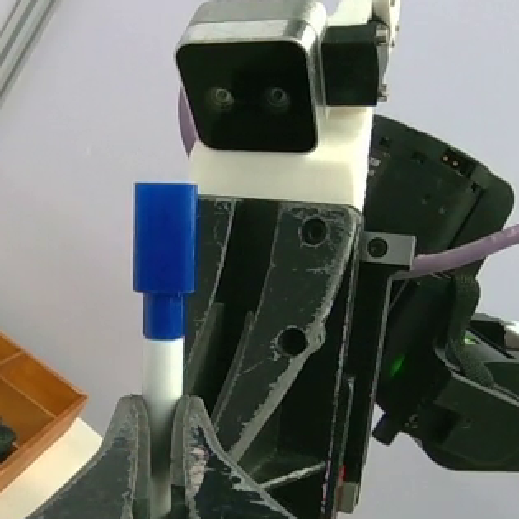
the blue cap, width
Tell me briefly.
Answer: About 13 mm.
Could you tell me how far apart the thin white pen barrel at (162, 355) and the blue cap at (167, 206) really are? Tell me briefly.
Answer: 31 mm
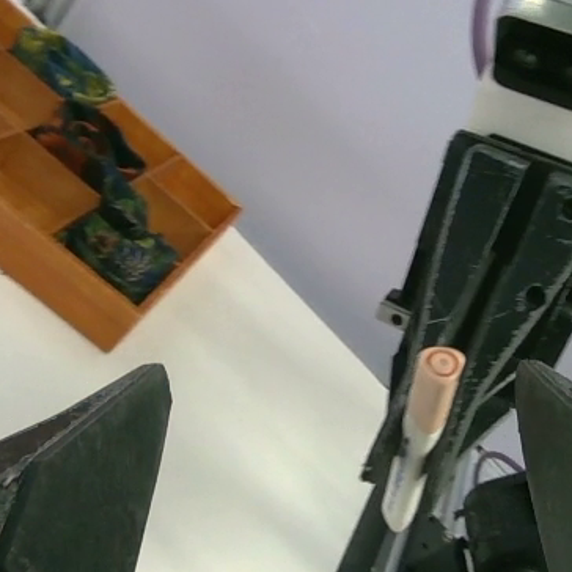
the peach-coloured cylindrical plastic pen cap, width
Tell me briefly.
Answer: About 11 mm.
